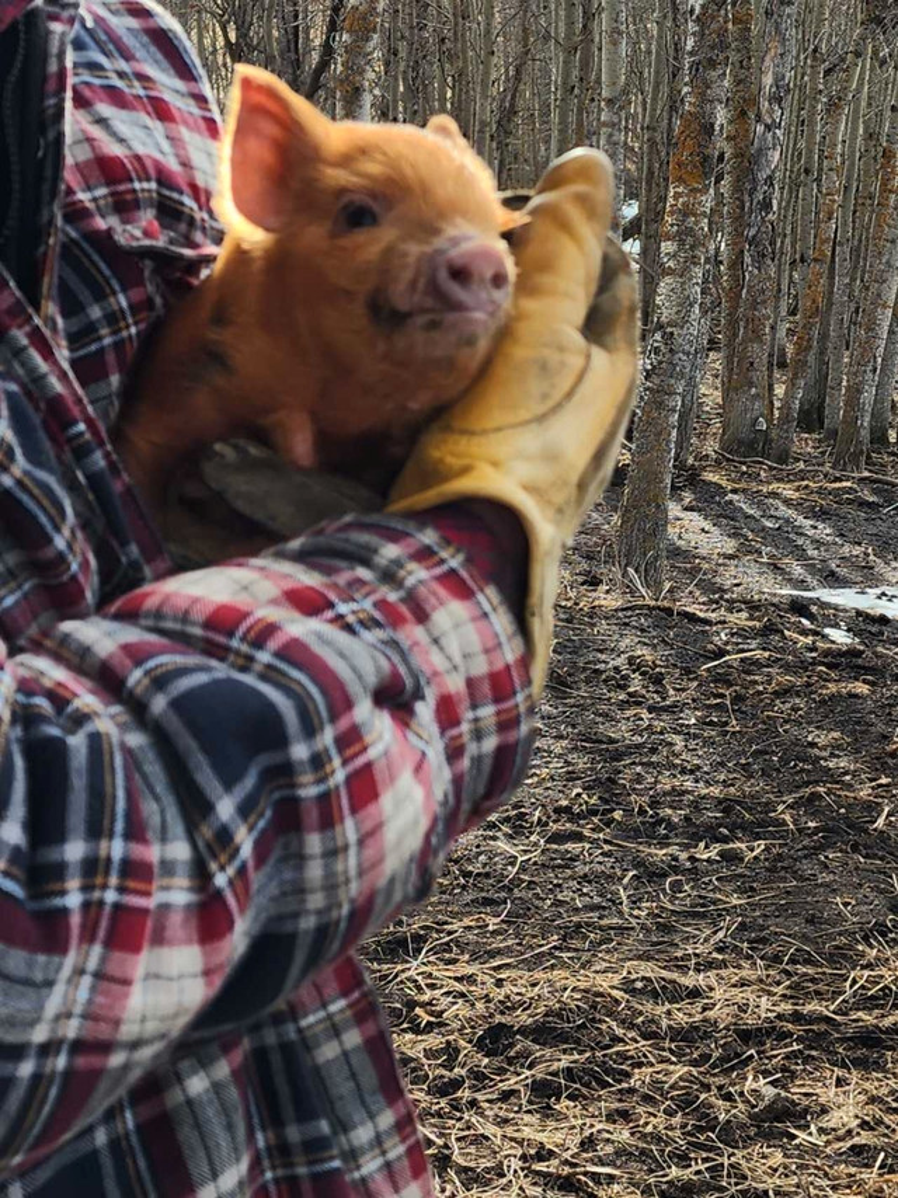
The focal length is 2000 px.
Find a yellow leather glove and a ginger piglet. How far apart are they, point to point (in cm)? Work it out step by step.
Yellow leather glove: pixel (545, 386), depth ≈ 80.8 cm
Ginger piglet: pixel (326, 293), depth ≈ 87.9 cm
Offset in the image plane ≈ 10.4 cm
Depth offset = 87.9 - 80.8 = 7.1 cm
Distance = sqrt(offset in the image plane^2 + depth offset^2) = sqrt(10.4^2 + 7.1^2) = 12.6 cm
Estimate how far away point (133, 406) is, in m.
0.855
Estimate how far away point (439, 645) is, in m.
0.717
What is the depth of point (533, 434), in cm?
79.3
